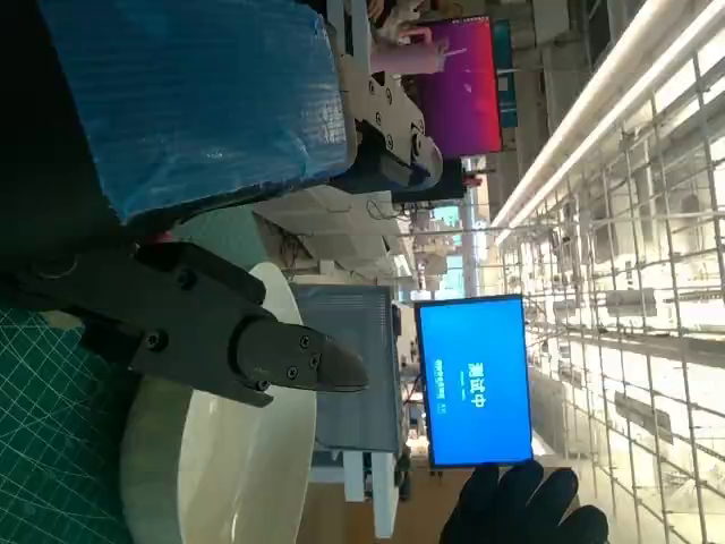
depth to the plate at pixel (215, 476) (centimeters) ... 37
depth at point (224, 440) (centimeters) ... 39
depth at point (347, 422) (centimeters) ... 118
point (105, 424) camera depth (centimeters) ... 25
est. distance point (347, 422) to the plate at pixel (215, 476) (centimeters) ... 84
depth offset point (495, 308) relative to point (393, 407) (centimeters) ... 29
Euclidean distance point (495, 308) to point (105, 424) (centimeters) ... 132
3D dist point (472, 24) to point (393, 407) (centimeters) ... 135
